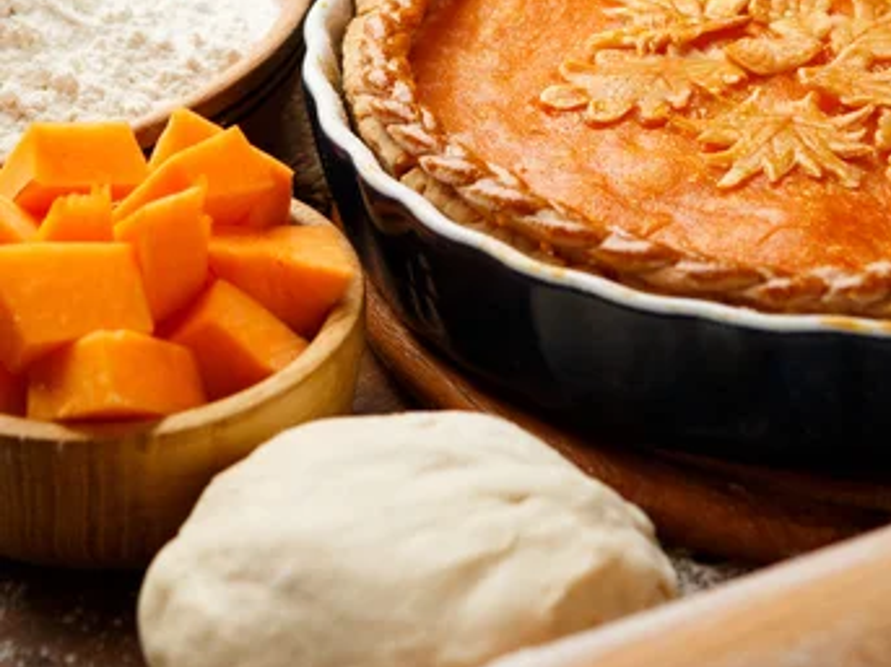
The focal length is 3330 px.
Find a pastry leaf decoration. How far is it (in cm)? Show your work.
Position in the image: (637, 84)
Edges: (541, 97), (741, 73)
Span in pixels = sqrt((741 - 541)^2 + (97 - 73)^2) = 201 px
Real span: about 5.5 cm
Distance from the camera = focal length * real span / span in pixels = 3330 * 5.5 / 201 = 91.1 cm
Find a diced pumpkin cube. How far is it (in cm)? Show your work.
Position in the image: (112, 380)
Edges: (29, 385), (198, 375)
Span in pixels = sqrt((198 - 29)^2 + (385 - 375)^2) = 169 px
Real span: about 4.0 cm
Distance from the camera = focal length * real span / span in pixels = 3330 * 4.0 / 169 = 78.8 cm
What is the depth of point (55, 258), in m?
0.790
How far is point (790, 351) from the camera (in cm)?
79.6
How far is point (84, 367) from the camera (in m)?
0.781
